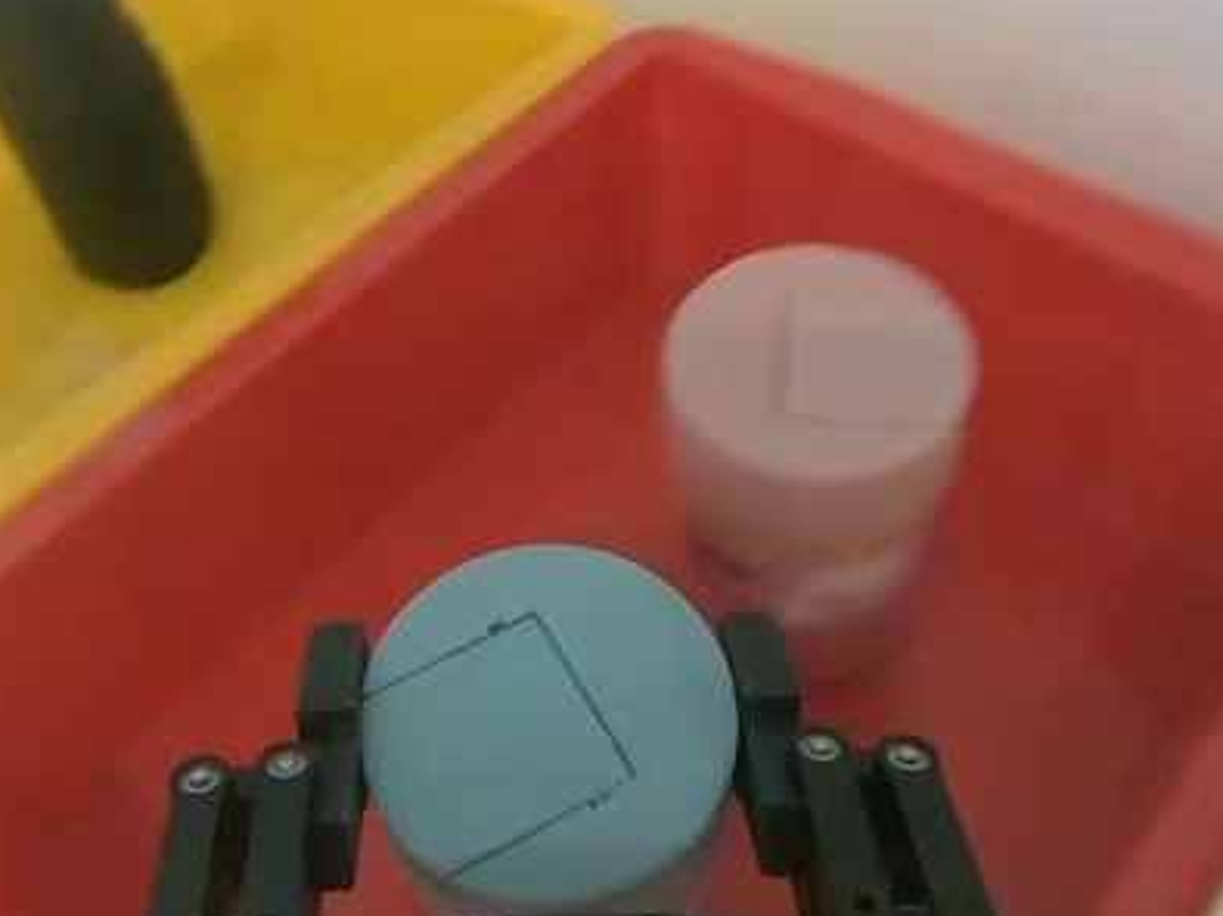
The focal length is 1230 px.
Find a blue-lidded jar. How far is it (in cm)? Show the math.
Position in the image: (541, 718)
Endpoints: (364, 726), (737, 726)
Size in pixels = 737 - 364 = 373 px
Physical size ≈ 4.6 cm
Depth = focal length × physical size / size in pixels = 1230 × 4.6 / 373 = 15.2 cm
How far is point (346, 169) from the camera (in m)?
0.399
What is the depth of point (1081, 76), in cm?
30.2
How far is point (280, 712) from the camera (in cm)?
27.0
